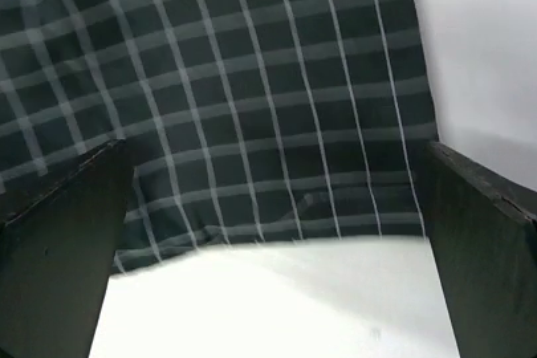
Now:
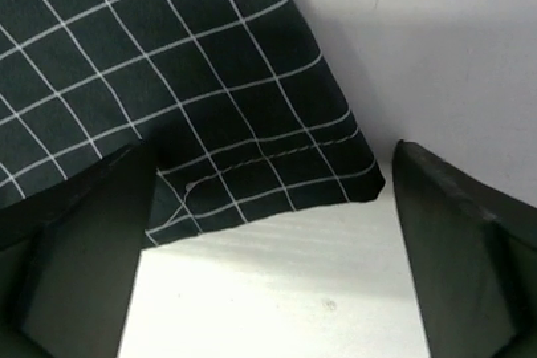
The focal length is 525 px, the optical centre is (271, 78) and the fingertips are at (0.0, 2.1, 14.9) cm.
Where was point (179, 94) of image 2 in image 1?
[322, 126]
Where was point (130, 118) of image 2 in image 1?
[279, 134]
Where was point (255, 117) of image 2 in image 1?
[373, 154]
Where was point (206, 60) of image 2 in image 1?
[353, 106]
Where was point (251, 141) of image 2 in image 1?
[364, 172]
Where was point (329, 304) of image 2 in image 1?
[375, 333]
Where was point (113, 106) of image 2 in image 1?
[268, 122]
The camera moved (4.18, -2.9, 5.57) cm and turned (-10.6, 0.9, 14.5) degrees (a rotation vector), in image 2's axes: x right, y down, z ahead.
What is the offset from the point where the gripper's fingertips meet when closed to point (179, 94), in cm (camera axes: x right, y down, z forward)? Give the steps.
Match in image 1: (322, 126)
Lens distortion: small
Without the rotation = (322, 126) rotated by (10.6, -0.9, -14.5) degrees = (312, 16)
Parallax in x = 312 - 179 = 133 px
Pixels from centre = 312 - 271 = 41 px
Depth = (focal length · move right - pixels from centre · move ahead) / parallax = (525 · 4.18 - 41 · 5.57) / 133 = (2194.5 - 228.37) / 133 = 1966.13 / 133 = 14.8 cm
Right of the camera = (x - centre x) · depth / focal length = (179 - 271) · 14.8 / 525 = -2.6 cm
Down from the camera = (y - centre y) · depth / focal length = (94 - 78) · 14.8 / 525 = 0.5 cm
From the fingertips = (right, down, depth) - fingertips = (-2.6, 0.5, 14.8) - (0.0, 2.1, 14.9) = (-2.6, -1.6, -0.1) cm
Between the fingers? maybe
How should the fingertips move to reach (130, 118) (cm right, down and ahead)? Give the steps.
Match in image 1: (279, 134)
Lens distortion: small
Without the rotation = (279, 134) rotated by (10.6, -0.9, -14.5) degrees = (272, 35)
Parallax in x = 272 - 130 = 142 px
Pixels from centre = 272 - 271 = 1 px
Depth = (focal length · move right - pixels from centre · move ahead) / parallax = (525 · 4.18 - 1 · 5.57) / 142 = (2194.5 - 5.57) / 142 = 2188.93 / 142 = 15.4 cm
Right of the camera = (x - centre x) · depth / focal length = (130 - 271) · 15.4 / 525 = -4.1 cm
Down from the camera = (y - centre y) · depth / focal length = (118 - 78) · 15.4 / 525 = 1.2 cm
From the fingertips = (right, down, depth) - fingertips = (-4.1, 1.2, 15.4) - (0.0, 2.1, 14.9) = (-4.1, -0.9, 0.5) cm
Between the fingers? maybe
